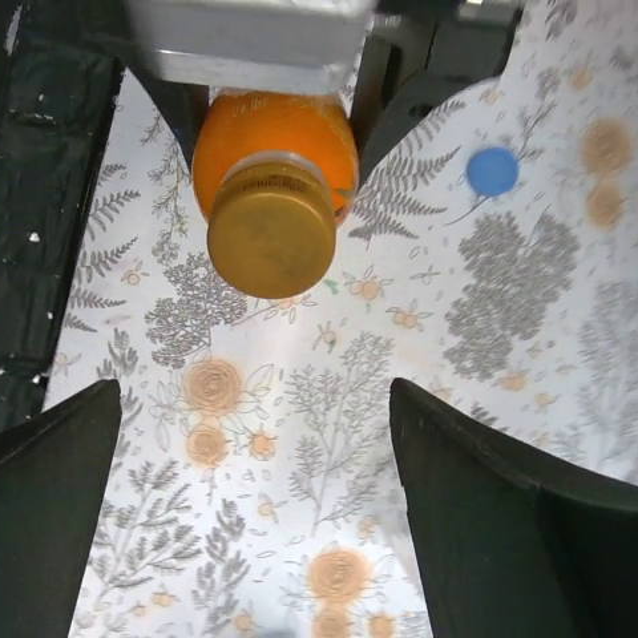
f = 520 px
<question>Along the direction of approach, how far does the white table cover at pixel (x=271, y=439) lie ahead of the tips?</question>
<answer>About 9cm.</answer>
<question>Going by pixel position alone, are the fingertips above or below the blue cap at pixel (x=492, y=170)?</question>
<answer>Below.</answer>
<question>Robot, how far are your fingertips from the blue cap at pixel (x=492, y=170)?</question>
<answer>About 29cm.</answer>
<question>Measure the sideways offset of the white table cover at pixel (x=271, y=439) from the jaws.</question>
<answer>Right 1cm.</answer>
